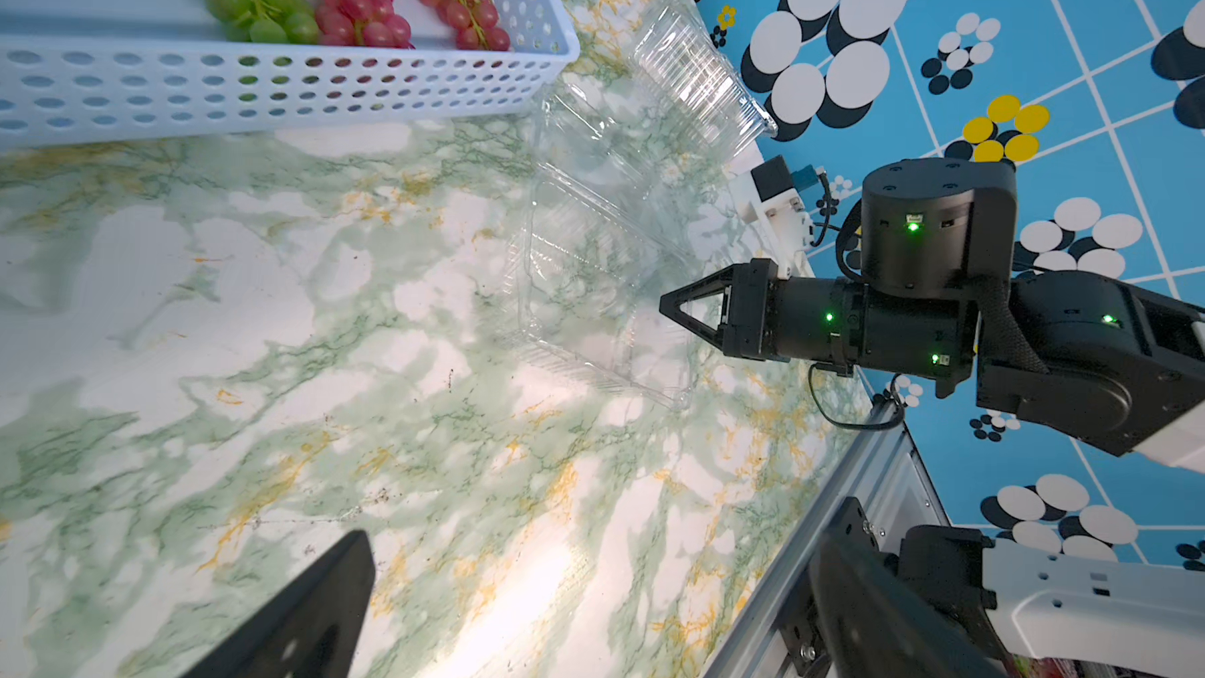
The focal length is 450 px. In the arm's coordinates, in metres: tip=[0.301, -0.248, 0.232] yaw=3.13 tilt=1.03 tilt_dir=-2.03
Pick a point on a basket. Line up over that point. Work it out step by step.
Basket: pixel (75, 57)
Where the gripper would land: (360, 527)
Error right in the image ≈ -0.152 m
Error up in the image ≈ 0.163 m
Image right, in the arm's axes = (cos(yaw), sin(yaw)) = (cos(3.13), sin(3.13)) = (-1.000, 0.012)
Image up, in the arm's axes = (-sin(yaw), cos(yaw)) = (-0.012, -1.000)
Move = error right * image right + error up * image up = -0.152 * (-1.000, 0.012) + 0.163 * (-0.012, -1.000) = (0.150, -0.165) m
Goal = tip + move = (0.301, -0.248) + (0.150, -0.165) = (0.451, -0.413) m
Length of the move = sqrt(0.150^2 + (-0.165)^2) = 0.223 m
Lined up before the move (within 0.02 m)? 0.223 >= 0.02, so no
